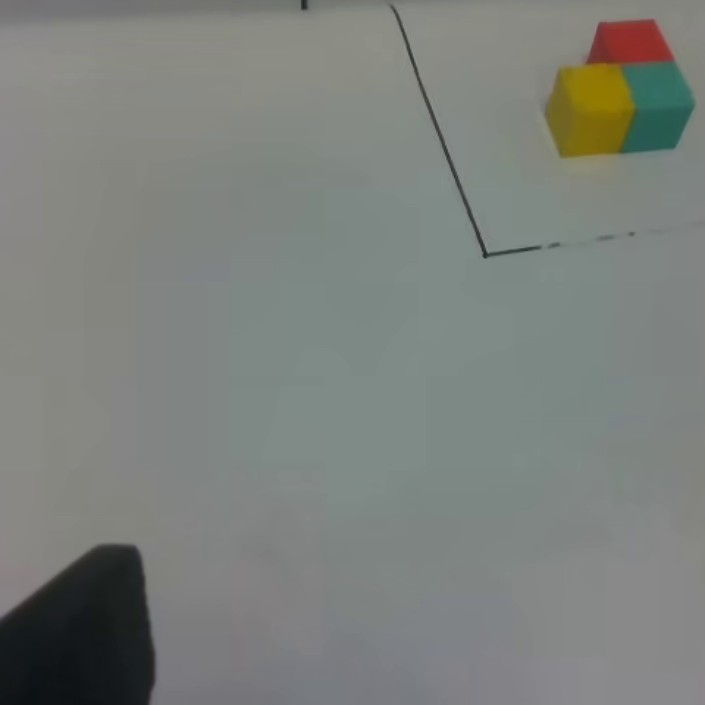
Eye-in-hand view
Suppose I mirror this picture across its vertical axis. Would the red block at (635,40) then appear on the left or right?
left
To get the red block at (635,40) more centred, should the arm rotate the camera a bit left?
no
